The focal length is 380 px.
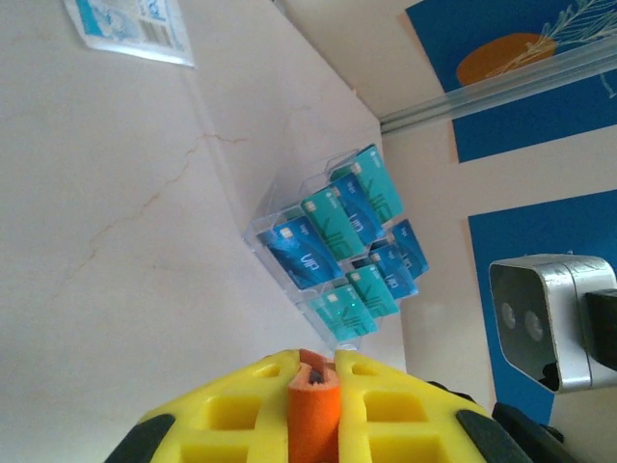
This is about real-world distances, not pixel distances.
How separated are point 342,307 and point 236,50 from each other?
294mm

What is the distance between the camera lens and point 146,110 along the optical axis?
27.9 cm

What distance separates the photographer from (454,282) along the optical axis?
71.2 centimetres

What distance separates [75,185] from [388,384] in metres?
0.225

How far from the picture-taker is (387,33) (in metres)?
0.592

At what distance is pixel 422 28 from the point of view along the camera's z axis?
0.586 meters

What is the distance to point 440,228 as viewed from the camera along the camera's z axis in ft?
2.444

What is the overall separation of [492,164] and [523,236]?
0.149 metres

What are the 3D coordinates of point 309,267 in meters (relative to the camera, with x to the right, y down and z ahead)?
(0.001, 0.037, 0.383)

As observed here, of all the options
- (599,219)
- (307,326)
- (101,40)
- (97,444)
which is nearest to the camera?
(97,444)

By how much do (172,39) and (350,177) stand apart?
0.193m

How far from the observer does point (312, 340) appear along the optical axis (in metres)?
0.417

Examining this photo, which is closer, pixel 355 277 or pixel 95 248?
pixel 95 248

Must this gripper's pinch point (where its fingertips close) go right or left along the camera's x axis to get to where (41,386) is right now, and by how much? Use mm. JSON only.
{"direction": "left", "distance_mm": 139}

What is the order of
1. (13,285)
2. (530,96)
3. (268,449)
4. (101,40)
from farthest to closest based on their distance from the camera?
1. (530,96)
2. (101,40)
3. (13,285)
4. (268,449)

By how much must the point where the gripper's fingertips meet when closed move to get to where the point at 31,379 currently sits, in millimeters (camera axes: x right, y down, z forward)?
(-141, 40, 95)

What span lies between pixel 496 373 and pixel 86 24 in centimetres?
72.8

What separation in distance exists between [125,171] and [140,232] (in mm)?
43

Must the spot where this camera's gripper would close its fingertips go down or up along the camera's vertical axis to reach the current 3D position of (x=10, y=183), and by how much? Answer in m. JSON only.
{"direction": "up", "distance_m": 0.060}

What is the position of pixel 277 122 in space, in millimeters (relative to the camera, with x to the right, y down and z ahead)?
(-37, -125, 434)

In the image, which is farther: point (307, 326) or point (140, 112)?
point (307, 326)

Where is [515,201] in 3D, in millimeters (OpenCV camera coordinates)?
(377, -54, 688)

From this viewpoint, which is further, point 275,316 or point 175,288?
point 275,316

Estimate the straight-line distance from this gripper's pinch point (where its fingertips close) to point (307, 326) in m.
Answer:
0.326

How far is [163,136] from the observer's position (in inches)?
11.36

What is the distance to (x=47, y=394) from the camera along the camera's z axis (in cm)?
19.4

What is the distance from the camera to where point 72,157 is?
22.6cm
